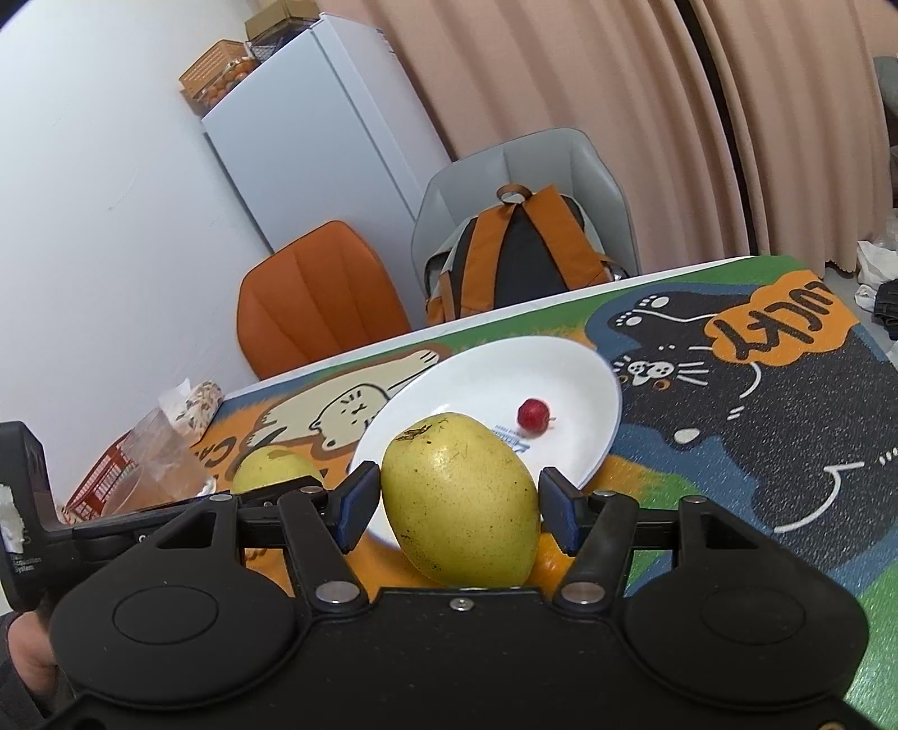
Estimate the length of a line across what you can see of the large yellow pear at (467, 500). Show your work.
Physical size ~ 5.0 cm
Edges: (383, 500), (537, 500)
Size in the image = 537 - 383 = 154 px
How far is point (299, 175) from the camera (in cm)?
104.4
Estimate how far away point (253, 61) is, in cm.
87.5
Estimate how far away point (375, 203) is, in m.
1.07
